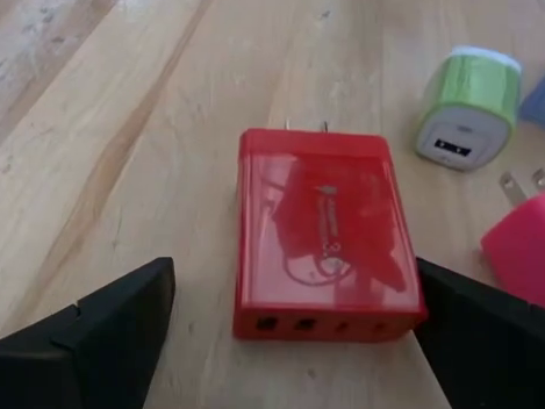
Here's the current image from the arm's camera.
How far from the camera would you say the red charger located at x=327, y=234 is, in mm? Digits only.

94

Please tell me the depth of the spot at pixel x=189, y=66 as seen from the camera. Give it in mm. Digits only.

163

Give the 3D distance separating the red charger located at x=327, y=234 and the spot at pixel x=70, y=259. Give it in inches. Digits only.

3.0

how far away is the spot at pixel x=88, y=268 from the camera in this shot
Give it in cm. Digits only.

10.7

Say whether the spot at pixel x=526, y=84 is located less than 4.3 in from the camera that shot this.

no

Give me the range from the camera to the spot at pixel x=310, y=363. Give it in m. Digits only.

0.099

